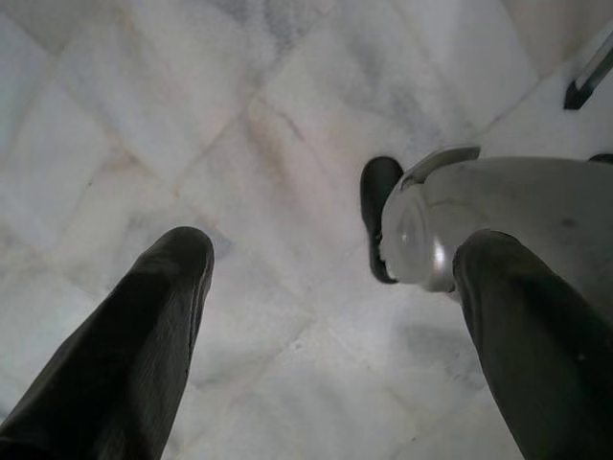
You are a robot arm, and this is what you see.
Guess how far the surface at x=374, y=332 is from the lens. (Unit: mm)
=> Close to 605 mm.
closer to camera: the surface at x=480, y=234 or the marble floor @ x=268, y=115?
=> The surface at x=480, y=234, it seems.
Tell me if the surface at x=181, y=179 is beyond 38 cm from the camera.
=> Yes.
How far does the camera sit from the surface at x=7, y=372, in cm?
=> The depth is 65.8 cm.
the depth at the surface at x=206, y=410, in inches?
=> Close to 25.6 in.
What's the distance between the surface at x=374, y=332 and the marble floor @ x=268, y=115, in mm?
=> About 366 mm apart.
